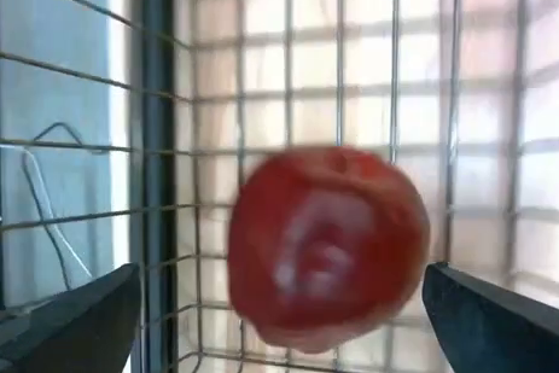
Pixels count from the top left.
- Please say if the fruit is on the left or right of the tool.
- right
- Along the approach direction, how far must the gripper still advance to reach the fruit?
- 0.9 inches
